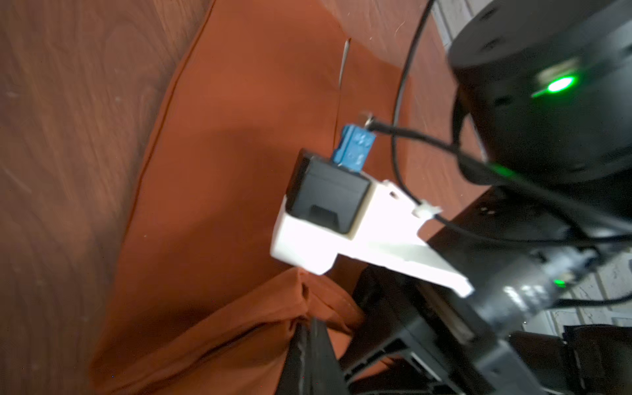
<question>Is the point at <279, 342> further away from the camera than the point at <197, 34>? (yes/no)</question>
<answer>No</answer>
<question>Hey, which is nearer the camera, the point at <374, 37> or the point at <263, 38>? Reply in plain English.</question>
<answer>Of the two, the point at <374, 37> and the point at <263, 38>, the one nearest the camera is the point at <263, 38>.</answer>
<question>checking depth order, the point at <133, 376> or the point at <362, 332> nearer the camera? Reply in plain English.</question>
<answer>Of the point at <133, 376> and the point at <362, 332>, nearest the camera position is the point at <133, 376>.</answer>
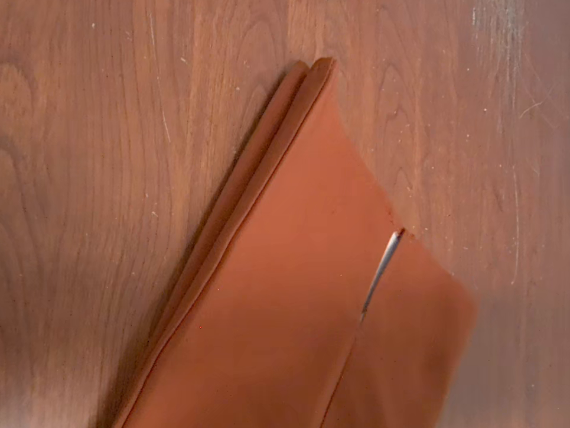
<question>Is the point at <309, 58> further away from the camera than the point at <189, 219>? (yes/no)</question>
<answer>Yes</answer>
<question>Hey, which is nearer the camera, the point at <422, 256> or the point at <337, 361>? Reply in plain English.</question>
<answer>Of the two, the point at <422, 256> and the point at <337, 361>, the one nearest the camera is the point at <337, 361>.</answer>
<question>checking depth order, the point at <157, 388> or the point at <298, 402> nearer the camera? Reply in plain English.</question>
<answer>Of the point at <157, 388> and the point at <298, 402>, nearest the camera position is the point at <157, 388>.</answer>
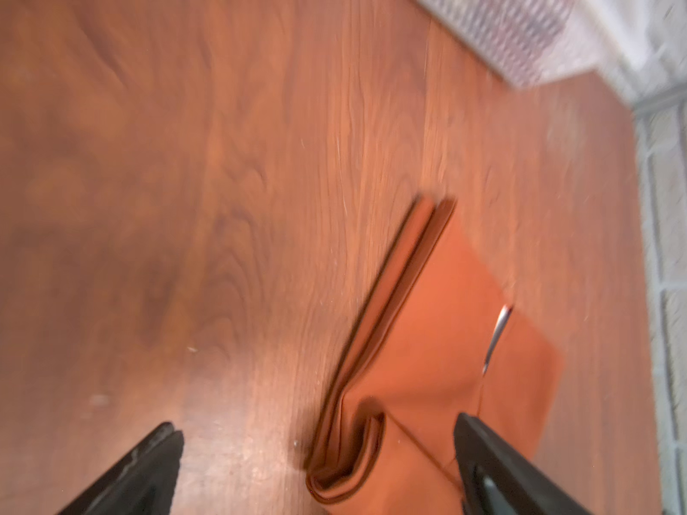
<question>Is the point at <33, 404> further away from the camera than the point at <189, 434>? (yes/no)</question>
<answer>No</answer>
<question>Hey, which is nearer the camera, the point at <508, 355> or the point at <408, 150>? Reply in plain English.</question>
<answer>Of the two, the point at <508, 355> and the point at <408, 150>, the one nearest the camera is the point at <408, 150>.</answer>
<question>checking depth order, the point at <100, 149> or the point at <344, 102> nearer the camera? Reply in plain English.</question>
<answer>Of the point at <100, 149> and the point at <344, 102>, nearest the camera position is the point at <100, 149>.</answer>
